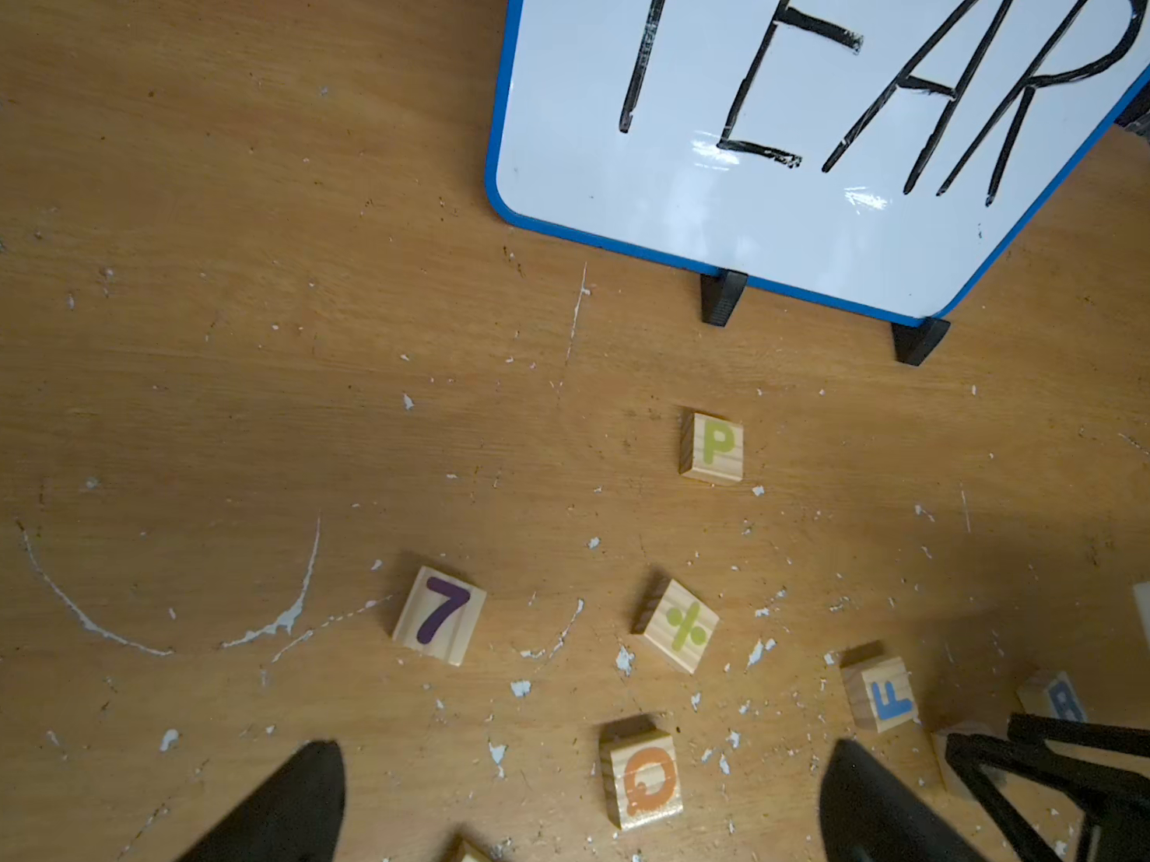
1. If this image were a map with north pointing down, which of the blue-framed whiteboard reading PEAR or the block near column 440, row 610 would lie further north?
the block
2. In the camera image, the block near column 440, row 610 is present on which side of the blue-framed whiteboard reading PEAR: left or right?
left
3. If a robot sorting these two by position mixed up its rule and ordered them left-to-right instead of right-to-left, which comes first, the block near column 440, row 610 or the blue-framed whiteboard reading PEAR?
the block
